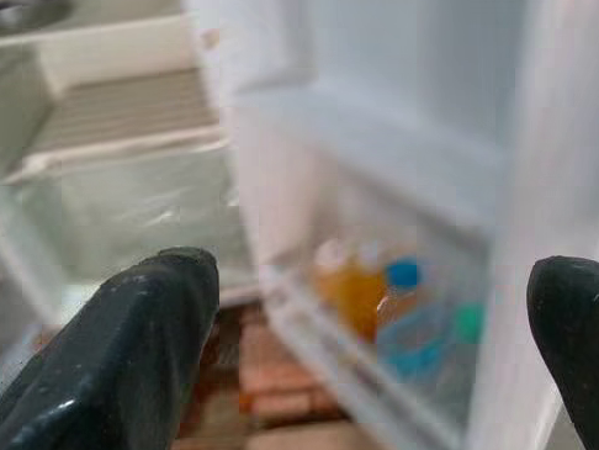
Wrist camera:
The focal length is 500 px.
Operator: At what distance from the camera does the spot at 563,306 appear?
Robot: The spot at 563,306 sits about 8.2 centimeters away.
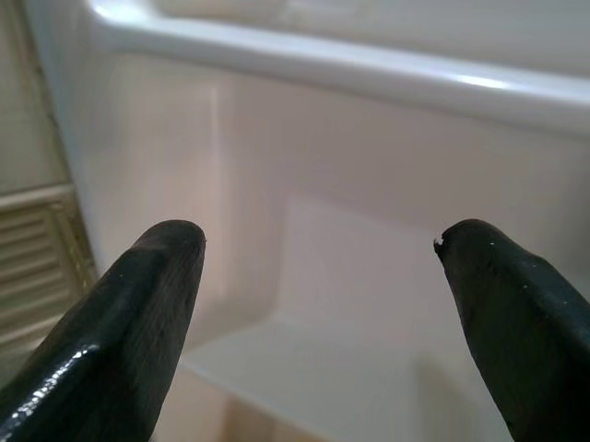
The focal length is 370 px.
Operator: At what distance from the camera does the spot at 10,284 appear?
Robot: The spot at 10,284 sits about 44.9 centimeters away.
